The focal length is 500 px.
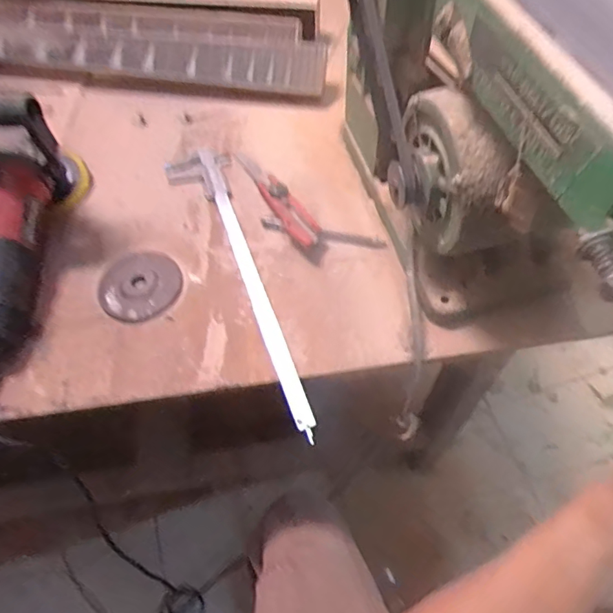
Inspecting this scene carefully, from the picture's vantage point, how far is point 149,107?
69.6 centimetres

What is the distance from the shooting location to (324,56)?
0.669 metres

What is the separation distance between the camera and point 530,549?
0.335 meters

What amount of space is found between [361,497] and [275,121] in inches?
31.73

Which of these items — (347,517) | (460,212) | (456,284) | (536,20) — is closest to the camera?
(536,20)

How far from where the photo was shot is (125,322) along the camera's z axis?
0.516m

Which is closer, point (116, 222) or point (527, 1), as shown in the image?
point (527, 1)

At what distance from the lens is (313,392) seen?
978mm

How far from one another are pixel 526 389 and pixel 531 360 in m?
0.072

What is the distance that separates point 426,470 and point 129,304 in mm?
846

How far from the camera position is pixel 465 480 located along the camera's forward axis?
1137 millimetres

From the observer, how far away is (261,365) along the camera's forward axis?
47.7cm

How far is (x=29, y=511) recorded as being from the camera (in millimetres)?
953

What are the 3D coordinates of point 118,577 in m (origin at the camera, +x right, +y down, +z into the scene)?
(-0.360, 0.519, 0.948)

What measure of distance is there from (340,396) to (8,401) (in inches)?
25.50

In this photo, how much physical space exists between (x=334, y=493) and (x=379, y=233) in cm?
70.4

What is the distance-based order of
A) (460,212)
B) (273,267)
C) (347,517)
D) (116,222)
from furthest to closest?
1. (347,517)
2. (116,222)
3. (273,267)
4. (460,212)

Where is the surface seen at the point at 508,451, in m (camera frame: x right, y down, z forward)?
(0.476, 0.342, 1.166)

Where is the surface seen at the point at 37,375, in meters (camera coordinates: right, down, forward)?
(-0.268, 0.069, 0.493)

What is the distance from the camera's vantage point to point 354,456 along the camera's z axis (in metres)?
1.070

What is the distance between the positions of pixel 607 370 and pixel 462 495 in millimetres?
492

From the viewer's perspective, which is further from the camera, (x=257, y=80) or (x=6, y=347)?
(x=257, y=80)
